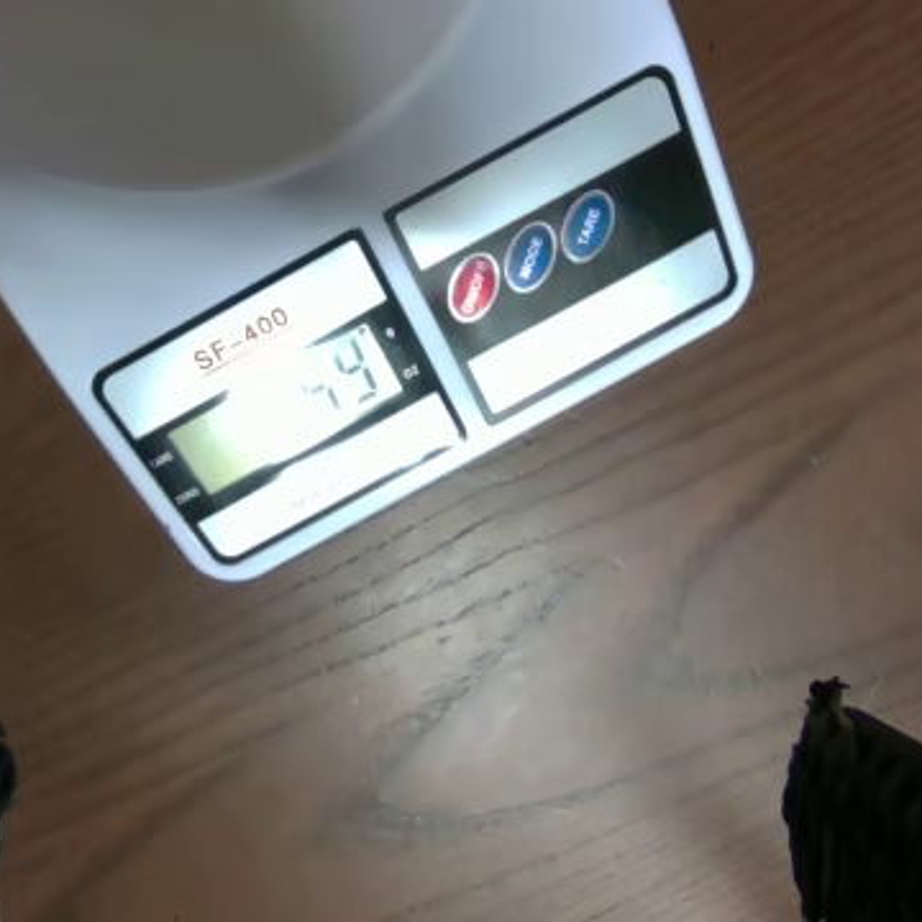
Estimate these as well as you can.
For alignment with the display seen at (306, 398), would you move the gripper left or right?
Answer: left
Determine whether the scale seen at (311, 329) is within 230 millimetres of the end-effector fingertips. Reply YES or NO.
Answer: YES
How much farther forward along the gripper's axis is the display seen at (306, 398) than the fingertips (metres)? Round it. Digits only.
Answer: 0.10
